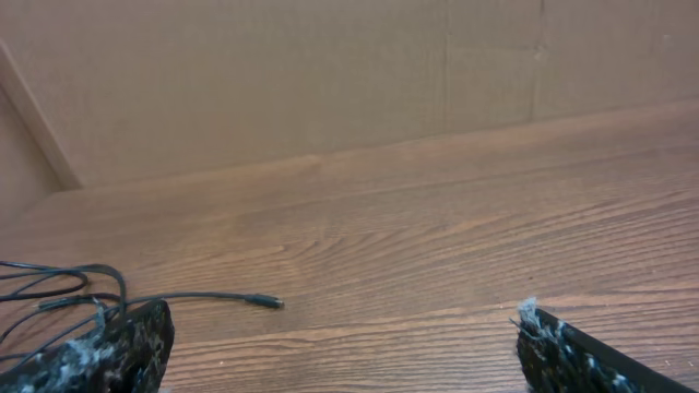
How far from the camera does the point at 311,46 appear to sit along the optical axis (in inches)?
21.39

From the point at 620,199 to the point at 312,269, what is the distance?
1.136ft

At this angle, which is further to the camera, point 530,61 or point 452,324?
point 530,61

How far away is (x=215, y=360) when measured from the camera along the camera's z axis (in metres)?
0.290

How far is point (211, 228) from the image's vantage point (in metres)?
0.468

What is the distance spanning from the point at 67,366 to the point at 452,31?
58.9 cm

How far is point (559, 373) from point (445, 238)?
0.995 ft

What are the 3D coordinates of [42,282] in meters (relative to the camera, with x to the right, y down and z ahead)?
(-0.371, 0.102, 0.423)

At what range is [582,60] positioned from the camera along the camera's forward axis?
56.2cm

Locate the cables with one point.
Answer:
(55, 286)

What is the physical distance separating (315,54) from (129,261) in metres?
0.388

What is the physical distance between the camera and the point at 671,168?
0.423 m

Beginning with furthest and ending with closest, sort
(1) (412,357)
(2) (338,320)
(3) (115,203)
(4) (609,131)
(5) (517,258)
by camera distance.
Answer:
1. (3) (115,203)
2. (4) (609,131)
3. (5) (517,258)
4. (2) (338,320)
5. (1) (412,357)

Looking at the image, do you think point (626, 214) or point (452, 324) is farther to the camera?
point (626, 214)

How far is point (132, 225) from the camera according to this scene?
0.507 meters

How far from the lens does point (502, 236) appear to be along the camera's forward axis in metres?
0.367

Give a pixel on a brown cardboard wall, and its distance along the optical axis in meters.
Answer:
[327,75], 0.565 meters

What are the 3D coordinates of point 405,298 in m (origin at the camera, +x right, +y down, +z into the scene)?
(0.049, 0.090, 0.316)

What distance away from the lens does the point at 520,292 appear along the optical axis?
0.302m
